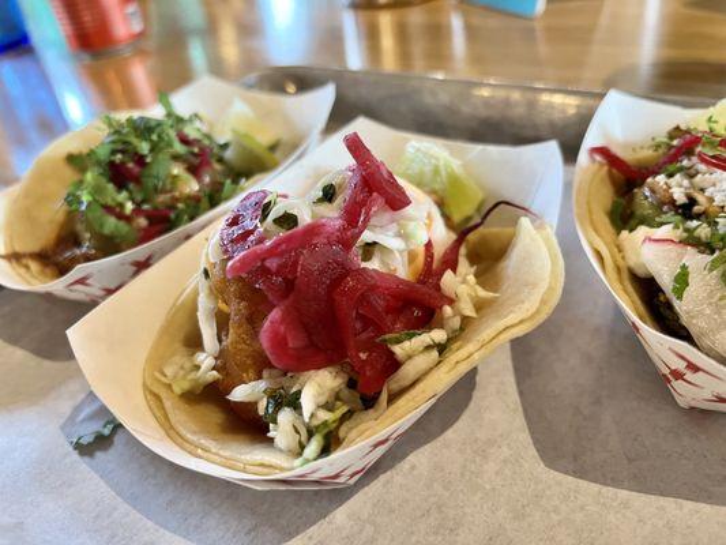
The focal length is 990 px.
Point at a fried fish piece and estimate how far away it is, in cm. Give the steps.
Location: (240, 337)
Opposite edges: (225, 260), (248, 421)
Size in the image = sqrt((248 - 225)^2 + (421 - 260)^2) = 163 px
Actual size ≈ 4.3 cm
Depth = focal length * actual size / size in the image = 990 * 4.3 / 163 = 26.1 cm
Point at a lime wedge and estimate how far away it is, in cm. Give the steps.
Location: (442, 179)
Opposite edges: (406, 147), (477, 210)
Size in the image = sqrt((477 - 406)^2 + (210 - 147)^2) = 95 px
Actual size ≈ 3.1 cm
Depth = focal length * actual size / size in the image = 990 * 3.1 / 95 = 32.3 cm
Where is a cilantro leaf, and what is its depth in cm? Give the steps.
Location: (97, 433)
Opposite edges: (71, 446), (120, 423)
Size in the image = sqrt((120 - 71)^2 + (446 - 423)^2) = 54 px
Actual size ≈ 1.6 cm
Depth = focal length * actual size / size in the image = 990 * 1.6 / 54 = 29.3 cm
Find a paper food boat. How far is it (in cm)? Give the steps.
Location: (162, 282)
Opposite edges: (109, 405), (555, 143)
Size in the image = sqrt((555 - 109)^2 + (405 - 143)^2) = 517 px
Actual size ≈ 15.1 cm
Depth = focal length * actual size / size in the image = 990 * 15.1 / 517 = 28.9 cm
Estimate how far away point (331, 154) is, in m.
0.34
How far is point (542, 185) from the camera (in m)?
0.31
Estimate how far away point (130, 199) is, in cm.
34.2
